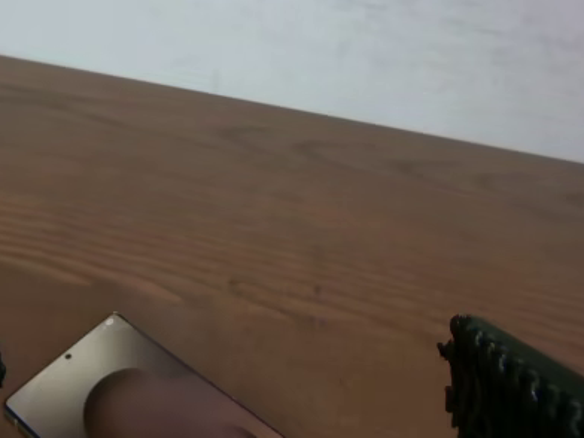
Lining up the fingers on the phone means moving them 6.1cm left and 14.1cm down.
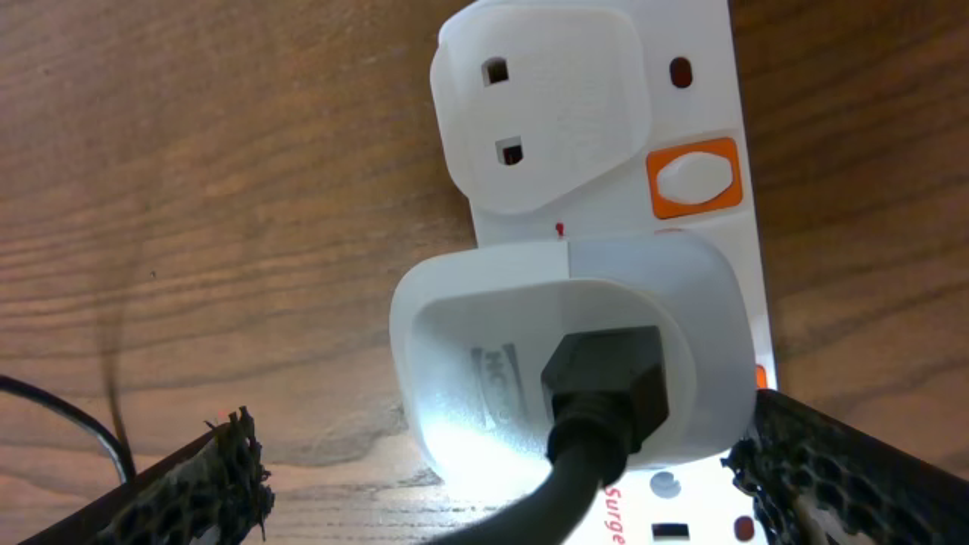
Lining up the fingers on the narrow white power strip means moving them 2.3cm right and 6.3cm up.
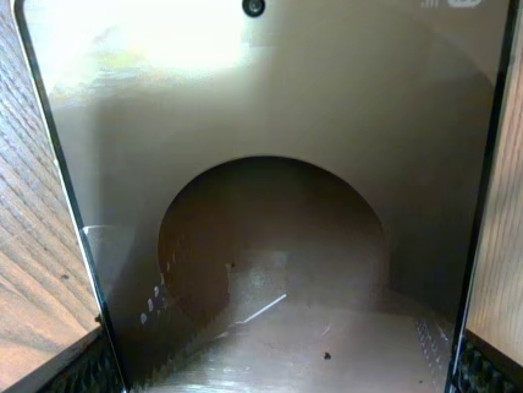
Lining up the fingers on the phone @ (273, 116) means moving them 0.3cm left and 5.4cm up.
